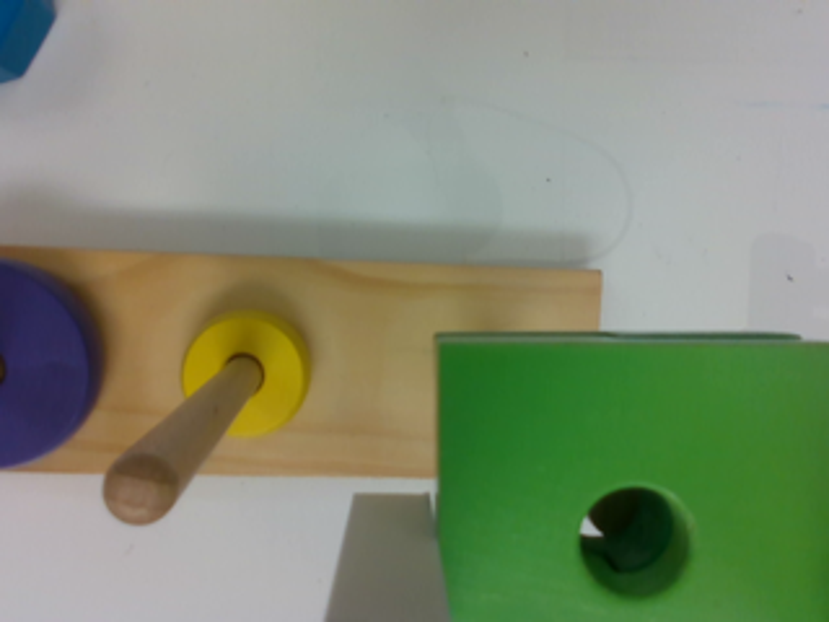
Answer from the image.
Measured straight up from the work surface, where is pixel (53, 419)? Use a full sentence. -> Relative to the work surface, the height of pixel (53, 419) is 37 millimetres.
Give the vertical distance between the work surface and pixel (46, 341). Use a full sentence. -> Measured up from the work surface, pixel (46, 341) is at 40 millimetres.
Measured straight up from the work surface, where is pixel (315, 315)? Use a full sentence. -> Pixel (315, 315) is 21 millimetres above the work surface.
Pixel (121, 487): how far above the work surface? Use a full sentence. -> Pixel (121, 487) is 190 millimetres above the work surface.
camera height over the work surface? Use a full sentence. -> The camera is 330 millimetres above the work surface.
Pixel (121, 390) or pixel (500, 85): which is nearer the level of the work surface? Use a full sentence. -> Of pixel (121, 390) and pixel (500, 85), pixel (500, 85) is lower.
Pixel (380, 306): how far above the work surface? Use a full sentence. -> Relative to the work surface, the height of pixel (380, 306) is 21 millimetres.
